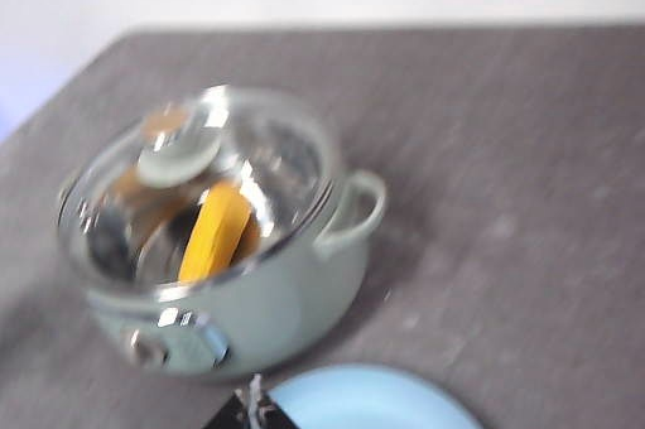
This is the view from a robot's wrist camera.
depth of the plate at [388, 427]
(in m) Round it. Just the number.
0.42
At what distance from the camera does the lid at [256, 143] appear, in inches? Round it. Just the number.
20
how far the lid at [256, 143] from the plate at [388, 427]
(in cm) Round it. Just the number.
27
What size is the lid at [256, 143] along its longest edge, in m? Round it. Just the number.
0.22
